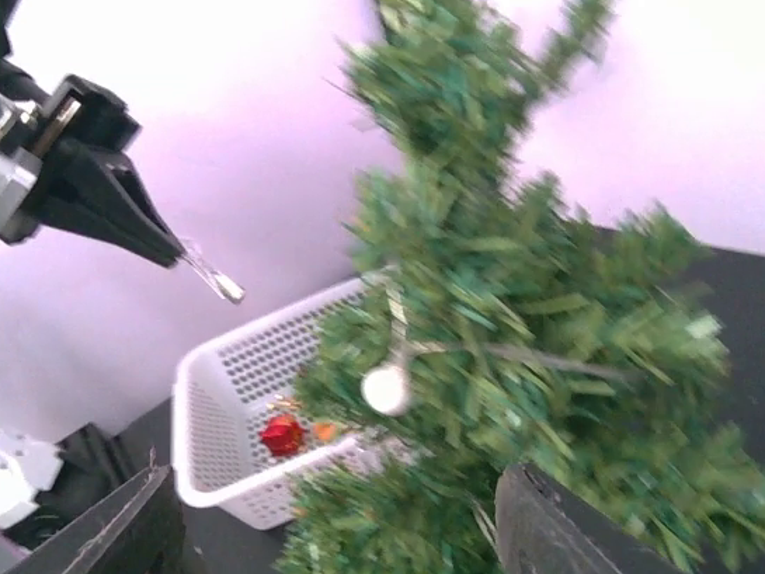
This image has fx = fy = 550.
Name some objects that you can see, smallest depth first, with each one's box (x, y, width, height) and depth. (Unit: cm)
1. white ball ornament: [361, 363, 49, 54], 18.0 cm
2. red ornament: [260, 414, 45, 44], 61.6 cm
3. white plastic basket: [173, 279, 203, 251], 69.6 cm

